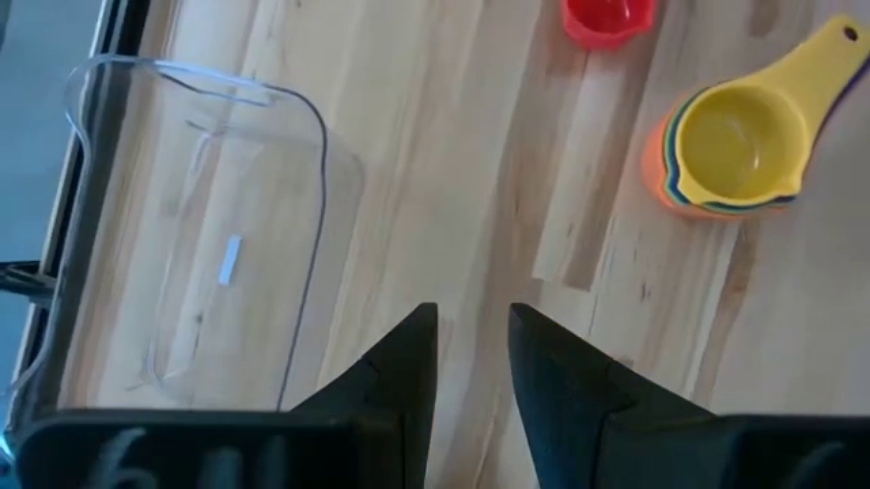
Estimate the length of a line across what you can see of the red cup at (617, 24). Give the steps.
Actual span ≈ 5.8 cm
Endpoints: (564, 24), (653, 24)
Span in pixels = 653 - 564 = 89 px
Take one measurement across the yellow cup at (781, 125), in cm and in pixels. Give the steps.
Actual span ≈ 6.1 cm
Endpoints: (752, 74), (805, 167)
Span in pixels = sqrt((805 - 752)^2 + (167 - 74)^2) = 107 px
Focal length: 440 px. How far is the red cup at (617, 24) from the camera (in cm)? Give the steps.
Depth = focal length * actual span / span in pixels = 440 * 5.8 / 89 = 28.7 cm
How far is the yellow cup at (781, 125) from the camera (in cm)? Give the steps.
Depth = focal length * actual span / span in pixels = 440 * 6.1 / 107 = 25.1 cm
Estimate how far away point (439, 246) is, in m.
0.34
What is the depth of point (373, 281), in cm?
34.4
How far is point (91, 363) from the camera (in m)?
0.38
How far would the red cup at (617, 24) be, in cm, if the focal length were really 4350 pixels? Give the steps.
Depth = focal length * actual span / span in pixels = 4350 * 5.8 / 89 = 283.5 cm
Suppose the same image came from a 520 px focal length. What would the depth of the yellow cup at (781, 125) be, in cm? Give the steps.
Depth = focal length * actual span / span in pixels = 520 * 6.1 / 107 = 29.6 cm
